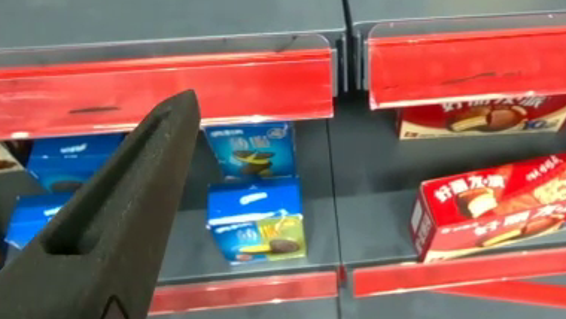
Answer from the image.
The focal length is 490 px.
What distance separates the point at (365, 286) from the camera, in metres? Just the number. 0.599
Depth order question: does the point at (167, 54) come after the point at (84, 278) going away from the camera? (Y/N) Y
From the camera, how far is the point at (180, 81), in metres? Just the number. 0.255
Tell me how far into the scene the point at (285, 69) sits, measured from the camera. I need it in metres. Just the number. 0.248
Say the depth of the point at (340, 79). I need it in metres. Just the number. 0.259
